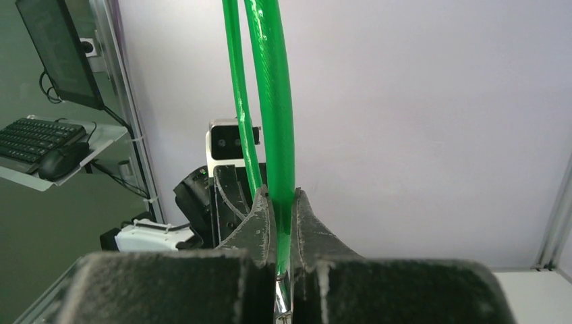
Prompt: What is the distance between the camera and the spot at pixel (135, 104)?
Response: 0.655 metres

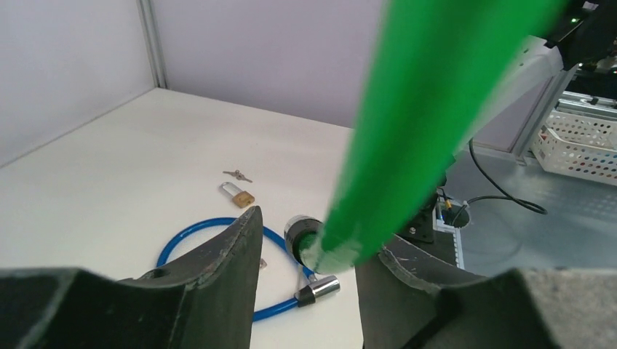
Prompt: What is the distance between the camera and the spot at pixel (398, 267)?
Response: 0.078 metres

